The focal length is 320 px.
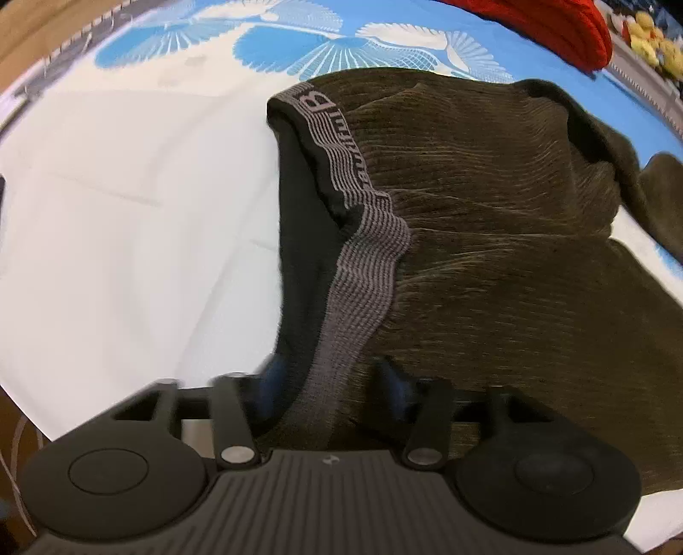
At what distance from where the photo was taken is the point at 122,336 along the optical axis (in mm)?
179

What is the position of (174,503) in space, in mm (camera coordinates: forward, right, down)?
(42, -29, 39)

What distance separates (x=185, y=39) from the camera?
33.0cm

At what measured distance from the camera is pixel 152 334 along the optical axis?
182 millimetres

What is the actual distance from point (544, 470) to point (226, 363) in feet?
0.57

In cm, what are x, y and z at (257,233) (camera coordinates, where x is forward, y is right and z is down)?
(21.3, -5.5, -3.7)

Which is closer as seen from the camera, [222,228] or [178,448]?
[178,448]

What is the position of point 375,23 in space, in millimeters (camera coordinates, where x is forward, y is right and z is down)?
(387, 64, -434)

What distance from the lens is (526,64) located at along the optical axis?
419 millimetres

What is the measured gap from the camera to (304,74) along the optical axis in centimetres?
29.5

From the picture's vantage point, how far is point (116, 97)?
271 mm

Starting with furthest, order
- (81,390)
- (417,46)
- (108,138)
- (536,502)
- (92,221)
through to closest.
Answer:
(417,46) → (108,138) → (92,221) → (81,390) → (536,502)

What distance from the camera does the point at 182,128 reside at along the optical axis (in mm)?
250

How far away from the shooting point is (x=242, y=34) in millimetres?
336

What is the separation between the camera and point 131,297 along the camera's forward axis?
0.19 meters

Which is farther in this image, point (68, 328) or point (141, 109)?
point (141, 109)

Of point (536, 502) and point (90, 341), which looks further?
point (90, 341)

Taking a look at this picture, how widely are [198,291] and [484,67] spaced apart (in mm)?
504

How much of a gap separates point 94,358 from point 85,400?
1.27 inches

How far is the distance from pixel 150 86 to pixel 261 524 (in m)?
0.43

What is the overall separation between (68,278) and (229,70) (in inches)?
11.09

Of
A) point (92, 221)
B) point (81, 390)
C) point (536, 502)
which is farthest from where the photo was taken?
point (92, 221)

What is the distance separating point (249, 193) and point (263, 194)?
0.01 metres
